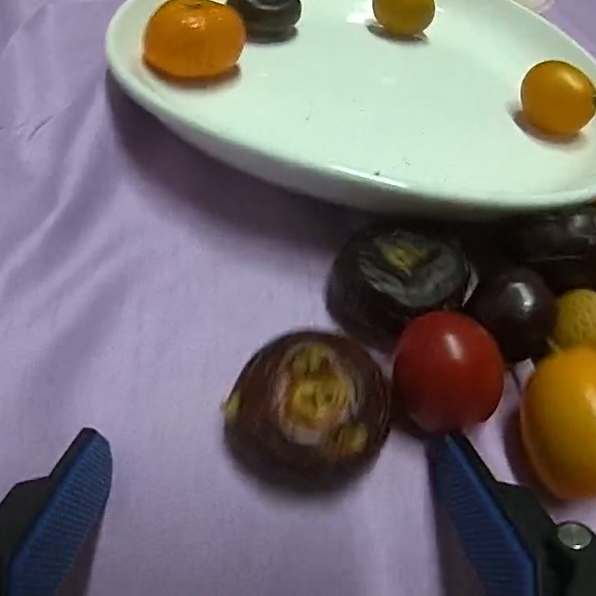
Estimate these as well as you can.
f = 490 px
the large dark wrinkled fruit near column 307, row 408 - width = 1.5 inches
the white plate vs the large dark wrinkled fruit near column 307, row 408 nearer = the large dark wrinkled fruit
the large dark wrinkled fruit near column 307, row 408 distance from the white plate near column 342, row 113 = 5.4 inches
